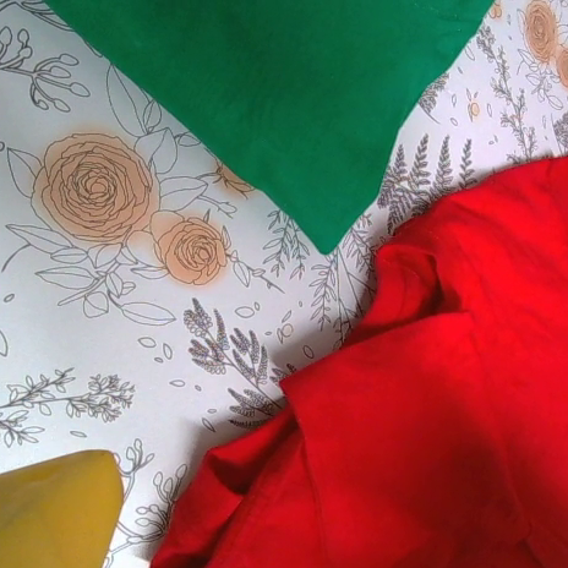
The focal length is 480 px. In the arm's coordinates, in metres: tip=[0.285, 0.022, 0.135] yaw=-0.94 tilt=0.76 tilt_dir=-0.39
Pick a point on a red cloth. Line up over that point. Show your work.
Red cloth: pixel (432, 452)
Going straight down, the gripper lands at: (163, 363)
Error right in the picture ~ 0.134 m
Error up in the picture ~ -0.066 m
Picture right, in the arm's axes = (cos(yaw), sin(yaw)) = (cos(-0.94), sin(-0.94)) = (0.590, -0.808)
Picture up, in the arm's axes = (-sin(yaw), cos(yaw)) = (0.808, 0.590)
Move = error right * picture right + error up * picture up = 0.134 * (0.590, -0.808) + (-0.066) * (0.808, 0.590) = (0.026, -0.147) m
Target = tip + move = (0.285, 0.022) + (0.026, -0.147) = (0.311, -0.125) m
Length of the move = sqrt(0.026**2 + (-0.147)**2) = 0.149 m
Lined up already (within 0.02 m)? 0.149 >= 0.02, so no
